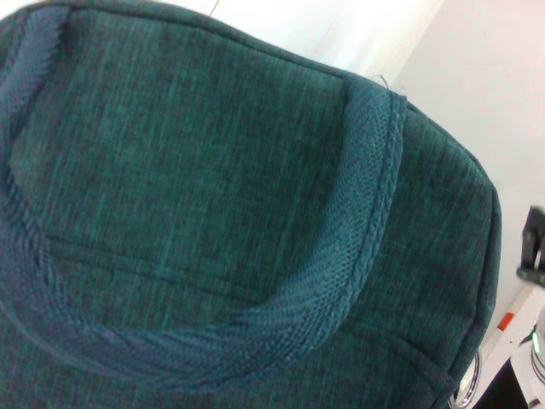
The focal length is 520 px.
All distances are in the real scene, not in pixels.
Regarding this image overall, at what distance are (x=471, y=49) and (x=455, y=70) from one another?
68mm

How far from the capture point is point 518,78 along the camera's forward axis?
1370 mm

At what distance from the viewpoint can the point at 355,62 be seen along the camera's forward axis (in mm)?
1089

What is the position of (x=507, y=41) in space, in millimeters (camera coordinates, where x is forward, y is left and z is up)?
(1380, -632, 436)

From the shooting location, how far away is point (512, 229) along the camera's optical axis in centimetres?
134.7

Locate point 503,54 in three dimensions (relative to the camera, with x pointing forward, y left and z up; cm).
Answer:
(137.9, -62.2, 40.0)

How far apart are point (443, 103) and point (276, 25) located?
0.787 metres

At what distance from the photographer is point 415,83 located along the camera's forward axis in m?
1.402

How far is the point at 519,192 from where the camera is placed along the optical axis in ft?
4.431

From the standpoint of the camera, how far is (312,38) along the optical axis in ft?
2.831

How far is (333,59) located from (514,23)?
0.689 m

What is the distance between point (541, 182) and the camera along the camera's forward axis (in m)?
1.347

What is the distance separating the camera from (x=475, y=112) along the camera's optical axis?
4.521ft

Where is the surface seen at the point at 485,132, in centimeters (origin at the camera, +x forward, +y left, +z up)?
(137.1, -57.3, 19.5)

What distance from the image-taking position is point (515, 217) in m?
1.348
